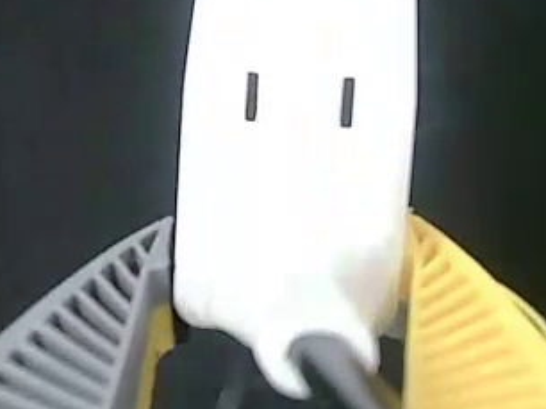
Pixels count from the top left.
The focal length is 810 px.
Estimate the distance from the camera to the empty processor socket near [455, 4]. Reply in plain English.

No empty processor socket in view, so I can't say.

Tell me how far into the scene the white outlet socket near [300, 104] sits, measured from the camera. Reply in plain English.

The z-distance from the camera to the white outlet socket near [300, 104] is 11.7 cm.

